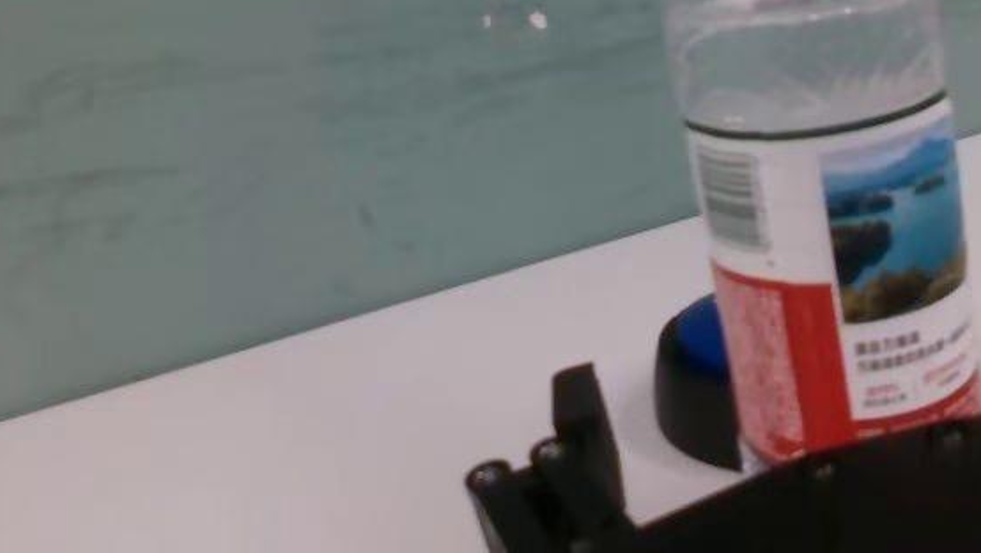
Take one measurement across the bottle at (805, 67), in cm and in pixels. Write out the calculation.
Real size ~ 6.1 cm
Opposite edges: (677, 92), (940, 42)
Size in pixels = sqrt((940 - 677)**2 + (92 - 42)**2) = 268 px
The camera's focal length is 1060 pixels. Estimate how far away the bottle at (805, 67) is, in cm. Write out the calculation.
Distance from the camera = focal length * real size / size in pixels = 1060 * 6.1 / 268 = 24.1 cm
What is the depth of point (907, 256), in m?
0.242
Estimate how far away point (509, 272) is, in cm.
55.0
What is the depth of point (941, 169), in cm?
24.4
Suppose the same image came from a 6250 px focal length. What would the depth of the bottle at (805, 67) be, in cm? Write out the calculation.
Distance from the camera = focal length * real size / size in pixels = 6250 * 6.1 / 268 = 142.3 cm
